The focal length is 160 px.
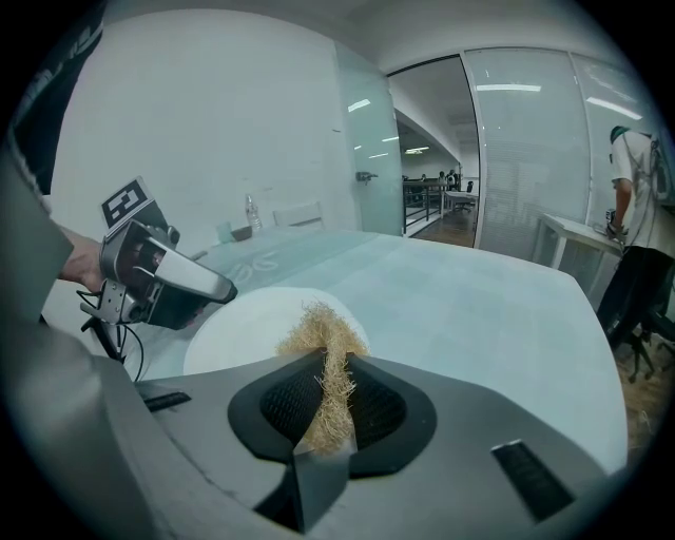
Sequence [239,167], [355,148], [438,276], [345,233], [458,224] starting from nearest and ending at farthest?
[438,276] → [345,233] → [239,167] → [355,148] → [458,224]

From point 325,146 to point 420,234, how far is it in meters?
2.426

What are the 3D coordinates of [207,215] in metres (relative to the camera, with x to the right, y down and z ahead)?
(-0.645, -0.269, 0.646)

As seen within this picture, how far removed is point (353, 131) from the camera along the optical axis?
108.3 centimetres

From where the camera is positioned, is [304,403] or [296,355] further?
[296,355]

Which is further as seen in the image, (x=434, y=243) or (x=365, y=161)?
(x=365, y=161)

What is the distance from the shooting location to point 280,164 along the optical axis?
0.825 metres

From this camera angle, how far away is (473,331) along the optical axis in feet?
0.377

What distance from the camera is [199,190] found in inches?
23.24

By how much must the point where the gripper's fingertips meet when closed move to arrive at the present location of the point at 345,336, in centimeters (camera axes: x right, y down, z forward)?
(1.3, -0.5, 0.1)

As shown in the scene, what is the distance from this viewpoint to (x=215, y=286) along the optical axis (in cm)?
13.1

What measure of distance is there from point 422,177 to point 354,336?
4.694 metres

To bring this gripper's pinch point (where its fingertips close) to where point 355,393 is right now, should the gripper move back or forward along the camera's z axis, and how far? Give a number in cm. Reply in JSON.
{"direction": "back", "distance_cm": 2.5}

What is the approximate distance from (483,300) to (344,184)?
1.247m

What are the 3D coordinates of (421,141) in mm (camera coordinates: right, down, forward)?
(2023, -3044, 2931)

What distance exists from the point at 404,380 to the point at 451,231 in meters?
3.553

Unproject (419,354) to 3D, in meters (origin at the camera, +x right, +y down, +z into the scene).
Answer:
(0.067, 0.069, 0.112)

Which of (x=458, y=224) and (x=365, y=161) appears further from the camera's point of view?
(x=458, y=224)

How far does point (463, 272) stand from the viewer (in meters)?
0.197

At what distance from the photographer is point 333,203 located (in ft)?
3.759

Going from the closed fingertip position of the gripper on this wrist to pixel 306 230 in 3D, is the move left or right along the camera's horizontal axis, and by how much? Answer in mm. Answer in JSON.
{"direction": "left", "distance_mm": 110}

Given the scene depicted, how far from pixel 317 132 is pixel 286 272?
1.148 meters

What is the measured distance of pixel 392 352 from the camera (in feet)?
0.390

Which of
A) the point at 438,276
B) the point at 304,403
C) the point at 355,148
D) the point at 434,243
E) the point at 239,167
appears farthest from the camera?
the point at 355,148

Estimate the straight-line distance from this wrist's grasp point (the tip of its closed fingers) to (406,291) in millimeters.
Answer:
125

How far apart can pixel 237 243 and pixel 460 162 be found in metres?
4.793

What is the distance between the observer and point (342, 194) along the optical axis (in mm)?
1179
